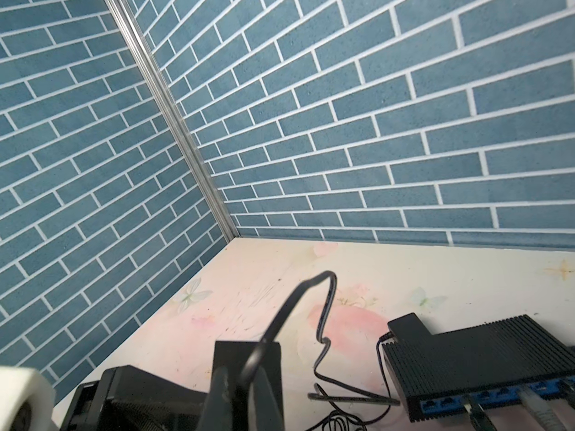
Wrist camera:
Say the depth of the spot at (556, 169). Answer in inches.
Looks like 17.0in.
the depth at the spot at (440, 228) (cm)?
56.3cm, roughly.
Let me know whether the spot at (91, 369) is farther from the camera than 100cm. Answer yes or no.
No.
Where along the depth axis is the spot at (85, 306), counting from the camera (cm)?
Depth: 62.7cm.
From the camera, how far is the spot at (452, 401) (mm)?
Close to 300mm.
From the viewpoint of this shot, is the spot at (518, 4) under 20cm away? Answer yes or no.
No.
